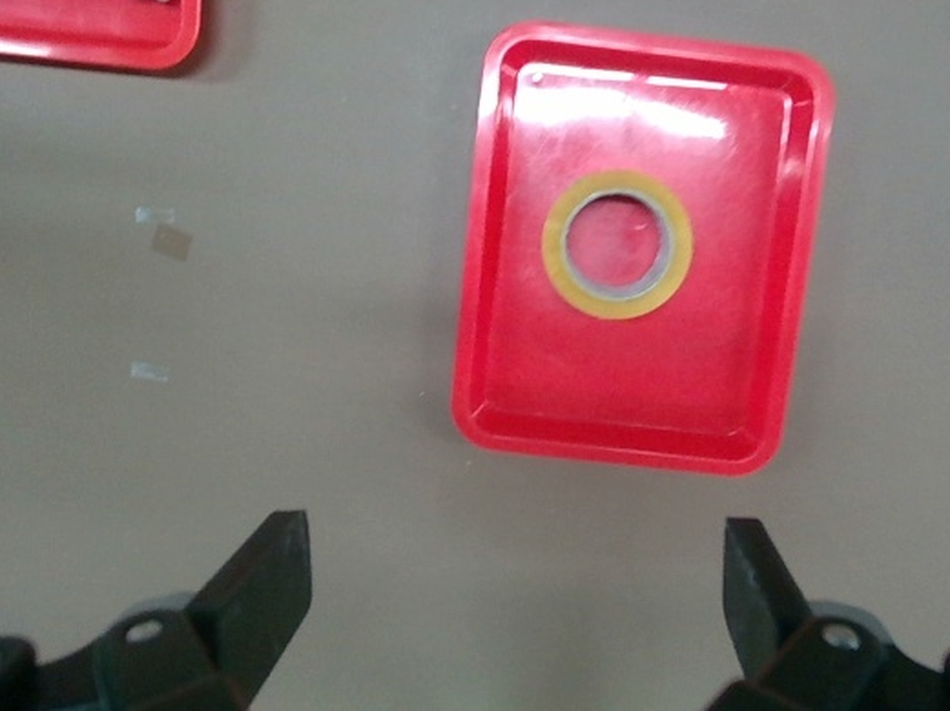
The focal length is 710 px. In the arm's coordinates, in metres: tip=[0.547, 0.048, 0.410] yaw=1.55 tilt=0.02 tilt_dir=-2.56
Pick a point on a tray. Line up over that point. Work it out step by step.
Tray: pixel (619, 392)
Going straight down, the gripper lands at: (558, 300)
Offset right in the picture ≈ 0.049 m
Offset up in the picture ≈ -0.078 m
Picture right, in the arm's axes = (cos(yaw), sin(yaw)) = (cos(1.55), sin(1.55)) = (0.021, 1.000)
Picture up, in the arm's axes = (-sin(yaw), cos(yaw)) = (-1.000, 0.021)
Move = offset right · picture right + offset up · picture up = 0.049 · (0.021, 1.000) + (-0.078) · (-1.000, 0.021) = (0.079, 0.047) m
New position = tip + move = (0.547, 0.048) + (0.079, 0.047) = (0.626, 0.095) m
Distance to move = √(0.079² + 0.047²) = 0.092 m
Lined up before moving (within 0.02 m)? 0.092 ≥ 0.02, so no
